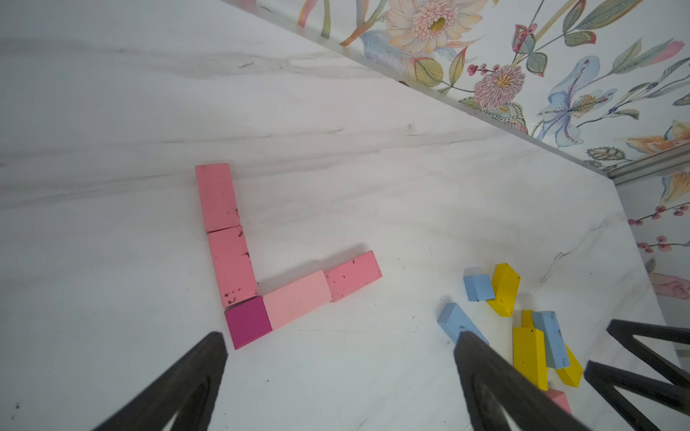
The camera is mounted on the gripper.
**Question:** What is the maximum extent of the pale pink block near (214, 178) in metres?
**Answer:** 0.058

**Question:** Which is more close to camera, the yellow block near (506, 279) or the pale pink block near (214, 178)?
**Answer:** pale pink block

